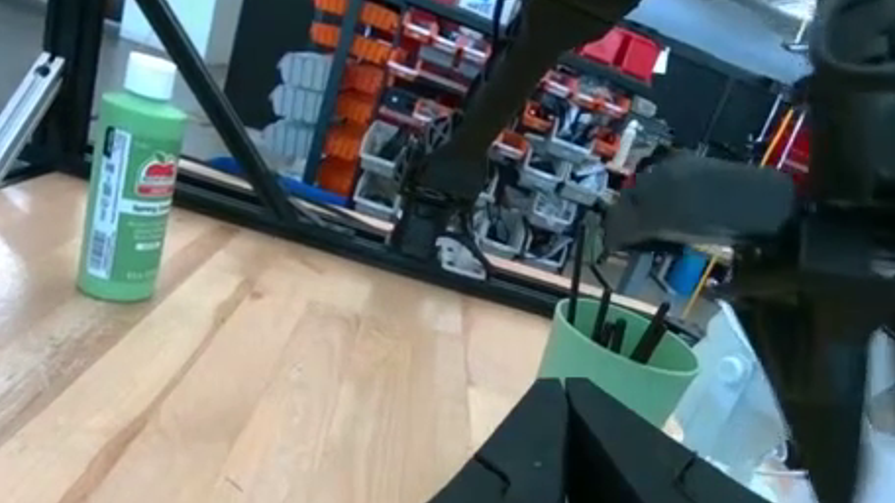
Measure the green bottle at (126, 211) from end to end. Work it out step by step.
True size: about 16.2 cm
Opposite edges: (112, 299), (153, 57)
Size in pixels = sqrt((153 - 112)^2 + (299 - 57)^2) = 245 px
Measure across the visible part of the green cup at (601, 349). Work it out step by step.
True size: about 7.5 cm
Opposite edges: (553, 329), (686, 386)
Size in pixels = sqrt((686 - 553)^2 + (386 - 329)^2) = 145 px
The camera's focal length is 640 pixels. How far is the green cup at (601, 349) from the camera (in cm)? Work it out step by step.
Depth = focal length * true size / size in pixels = 640 * 7.5 / 145 = 33.1 cm
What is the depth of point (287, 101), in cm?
251.9
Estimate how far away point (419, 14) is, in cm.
220.2
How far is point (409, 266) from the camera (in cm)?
67.8
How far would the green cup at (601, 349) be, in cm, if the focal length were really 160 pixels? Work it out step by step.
Depth = focal length * true size / size in pixels = 160 * 7.5 / 145 = 8.3 cm
